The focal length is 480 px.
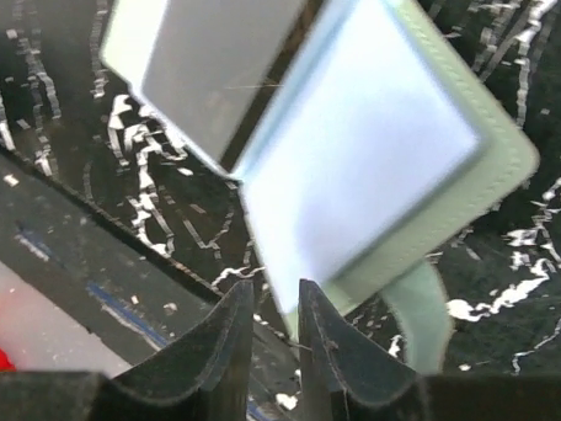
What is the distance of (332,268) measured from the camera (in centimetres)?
14.9

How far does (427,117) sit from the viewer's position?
0.391ft

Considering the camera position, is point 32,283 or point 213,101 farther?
point 32,283

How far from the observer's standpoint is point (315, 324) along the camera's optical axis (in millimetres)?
106

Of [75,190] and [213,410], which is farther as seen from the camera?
[75,190]

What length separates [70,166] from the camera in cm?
28.1

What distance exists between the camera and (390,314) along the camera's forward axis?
206 millimetres

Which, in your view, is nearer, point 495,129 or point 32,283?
point 495,129

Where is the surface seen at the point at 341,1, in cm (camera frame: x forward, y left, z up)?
(14.4, -1.8, 6.1)

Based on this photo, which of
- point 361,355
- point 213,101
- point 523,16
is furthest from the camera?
point 213,101

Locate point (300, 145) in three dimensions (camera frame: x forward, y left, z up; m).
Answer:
(0.164, -0.007, 0.022)

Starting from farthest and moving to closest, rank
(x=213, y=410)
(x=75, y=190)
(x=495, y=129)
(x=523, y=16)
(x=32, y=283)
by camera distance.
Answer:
1. (x=32, y=283)
2. (x=75, y=190)
3. (x=523, y=16)
4. (x=495, y=129)
5. (x=213, y=410)

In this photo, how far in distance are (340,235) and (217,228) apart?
0.342 ft

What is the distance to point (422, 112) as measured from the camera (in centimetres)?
12.0

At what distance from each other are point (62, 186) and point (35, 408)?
0.296 metres

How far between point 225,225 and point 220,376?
0.159m

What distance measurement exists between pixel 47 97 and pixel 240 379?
217 millimetres

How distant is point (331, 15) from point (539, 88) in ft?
0.210

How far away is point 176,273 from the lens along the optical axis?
0.926ft

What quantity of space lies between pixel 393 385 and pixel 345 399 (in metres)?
0.013

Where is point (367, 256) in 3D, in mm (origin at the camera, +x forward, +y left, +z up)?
(139, -25, -13)

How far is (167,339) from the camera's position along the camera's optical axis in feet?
1.052

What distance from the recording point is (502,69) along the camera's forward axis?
0.141 m
